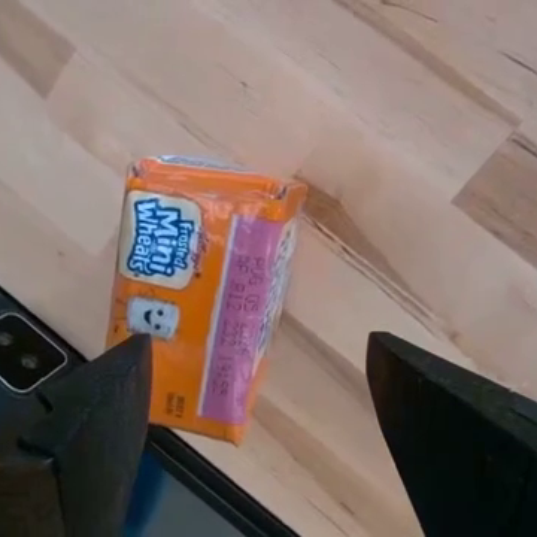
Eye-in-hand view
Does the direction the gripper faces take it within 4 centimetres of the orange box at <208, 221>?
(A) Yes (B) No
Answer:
(A) Yes
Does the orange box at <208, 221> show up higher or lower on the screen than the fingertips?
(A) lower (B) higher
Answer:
(B) higher
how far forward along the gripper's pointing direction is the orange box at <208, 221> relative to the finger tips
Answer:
0.7 inches
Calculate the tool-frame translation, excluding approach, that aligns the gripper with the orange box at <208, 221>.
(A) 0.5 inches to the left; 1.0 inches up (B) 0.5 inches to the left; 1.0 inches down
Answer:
(A) 0.5 inches to the left; 1.0 inches up
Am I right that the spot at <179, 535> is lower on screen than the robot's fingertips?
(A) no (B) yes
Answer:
(B) yes
